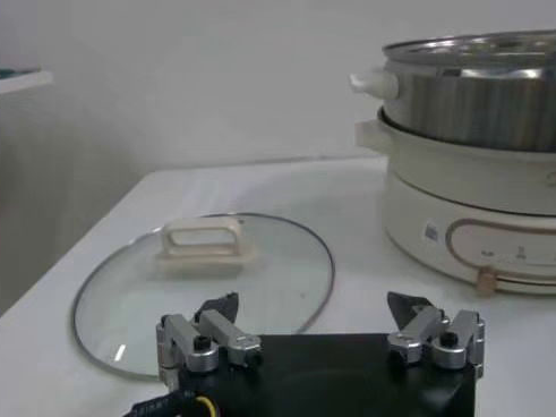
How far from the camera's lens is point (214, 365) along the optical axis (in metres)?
0.15

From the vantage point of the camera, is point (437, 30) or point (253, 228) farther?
point (437, 30)

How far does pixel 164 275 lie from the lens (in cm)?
43.3

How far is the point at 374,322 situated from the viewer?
13.38 inches

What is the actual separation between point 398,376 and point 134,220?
1.689 ft

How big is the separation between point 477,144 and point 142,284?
0.37 meters

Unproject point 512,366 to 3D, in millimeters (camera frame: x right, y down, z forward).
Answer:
(184, 124, 281)

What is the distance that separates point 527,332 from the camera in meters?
0.31

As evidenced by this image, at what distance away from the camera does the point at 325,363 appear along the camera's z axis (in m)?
0.15

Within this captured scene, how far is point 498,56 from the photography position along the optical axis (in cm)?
26.7

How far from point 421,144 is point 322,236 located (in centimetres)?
18.9

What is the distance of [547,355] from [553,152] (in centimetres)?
16.2

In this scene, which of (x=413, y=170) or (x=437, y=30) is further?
(x=437, y=30)

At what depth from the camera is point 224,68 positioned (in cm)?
68.7

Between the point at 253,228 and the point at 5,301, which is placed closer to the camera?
the point at 253,228

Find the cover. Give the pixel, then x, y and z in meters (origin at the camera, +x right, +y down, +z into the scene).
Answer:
(200, 283), at (-0.085, 0.083, 0.414)

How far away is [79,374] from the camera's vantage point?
318 millimetres

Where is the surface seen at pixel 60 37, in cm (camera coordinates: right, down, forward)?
(-39.1, -30.7, 68.5)
